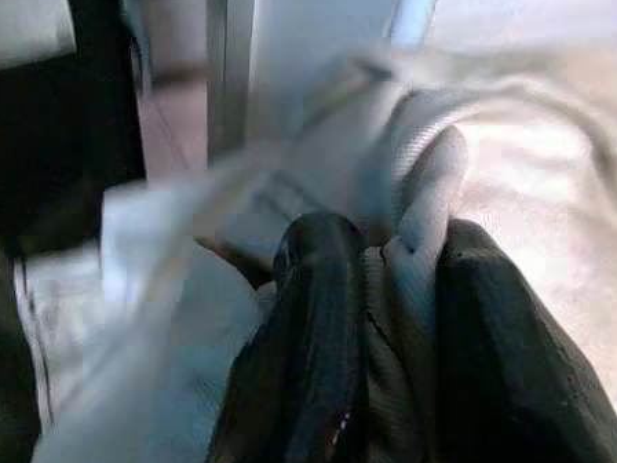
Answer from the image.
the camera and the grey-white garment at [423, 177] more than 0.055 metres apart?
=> yes
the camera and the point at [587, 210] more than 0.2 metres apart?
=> no
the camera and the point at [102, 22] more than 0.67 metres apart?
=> no
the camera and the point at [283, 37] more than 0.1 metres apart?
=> yes
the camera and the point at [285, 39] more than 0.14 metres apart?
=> yes
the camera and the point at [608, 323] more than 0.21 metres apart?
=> no
